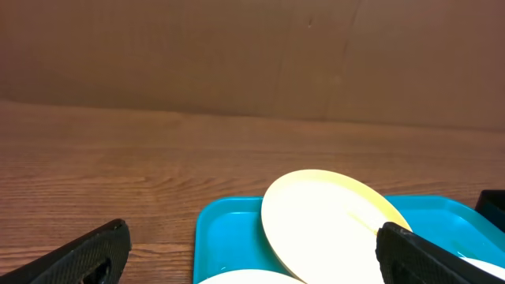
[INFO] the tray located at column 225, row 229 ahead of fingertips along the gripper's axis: 16.2 cm
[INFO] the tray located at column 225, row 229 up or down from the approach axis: down
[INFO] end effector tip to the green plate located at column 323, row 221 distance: 26.7 cm
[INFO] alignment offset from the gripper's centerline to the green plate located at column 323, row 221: 9.3 cm right, 16.8 cm down
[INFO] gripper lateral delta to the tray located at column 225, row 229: 3.4 cm left
